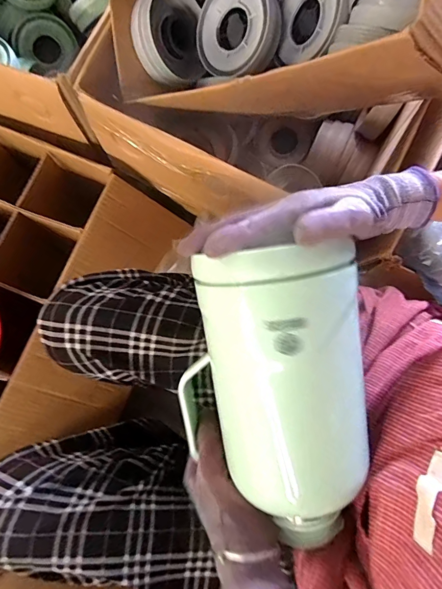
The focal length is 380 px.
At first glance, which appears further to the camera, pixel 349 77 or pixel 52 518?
pixel 349 77

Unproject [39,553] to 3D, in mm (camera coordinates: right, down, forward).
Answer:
(-156, 223, 327)

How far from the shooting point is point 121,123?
0.538m

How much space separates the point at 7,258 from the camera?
0.763 metres

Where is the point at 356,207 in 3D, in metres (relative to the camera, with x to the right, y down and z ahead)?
(0.098, -0.063, 0.273)

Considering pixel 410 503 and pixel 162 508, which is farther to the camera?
pixel 162 508

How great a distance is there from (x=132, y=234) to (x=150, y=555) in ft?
1.525

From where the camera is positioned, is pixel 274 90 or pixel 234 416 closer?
pixel 234 416

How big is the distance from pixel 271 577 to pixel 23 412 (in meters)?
0.417

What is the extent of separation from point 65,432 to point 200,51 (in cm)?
64.3

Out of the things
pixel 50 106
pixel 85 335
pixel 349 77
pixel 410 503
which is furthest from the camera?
pixel 50 106

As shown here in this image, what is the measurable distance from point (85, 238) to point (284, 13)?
0.465 m

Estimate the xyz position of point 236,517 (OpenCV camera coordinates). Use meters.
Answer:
(0.013, 0.191, 0.325)

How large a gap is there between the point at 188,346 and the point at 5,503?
0.209 meters

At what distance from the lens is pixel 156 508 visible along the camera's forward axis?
0.370m

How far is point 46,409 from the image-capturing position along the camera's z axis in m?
0.575

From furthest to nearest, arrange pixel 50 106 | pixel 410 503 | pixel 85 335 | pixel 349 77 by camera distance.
1. pixel 50 106
2. pixel 349 77
3. pixel 85 335
4. pixel 410 503

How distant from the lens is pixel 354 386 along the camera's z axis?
318 mm

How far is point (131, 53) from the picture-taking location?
1.885ft

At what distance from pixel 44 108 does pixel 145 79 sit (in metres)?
0.165

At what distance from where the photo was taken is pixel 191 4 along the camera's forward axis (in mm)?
611

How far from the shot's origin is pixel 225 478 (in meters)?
0.341

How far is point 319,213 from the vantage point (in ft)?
0.849
